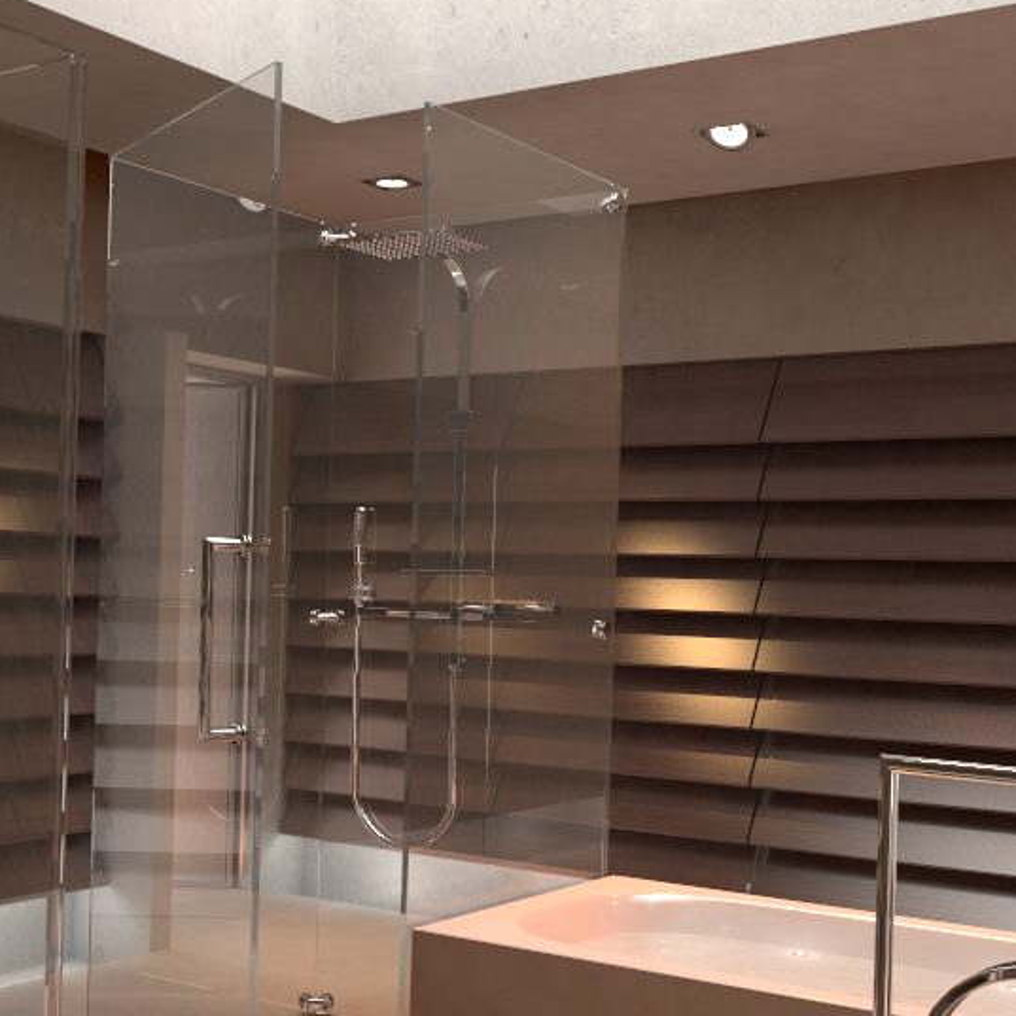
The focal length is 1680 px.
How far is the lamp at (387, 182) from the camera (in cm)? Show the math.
Opposite edges: (362, 180), (419, 180)
Physical size ≈ 18.5 cm
Size in the image = 419 − 362 = 57 px
Depth = focal length × physical size ÷ size in the image = 1680 × 18.5 ÷ 57 = 545.3 cm
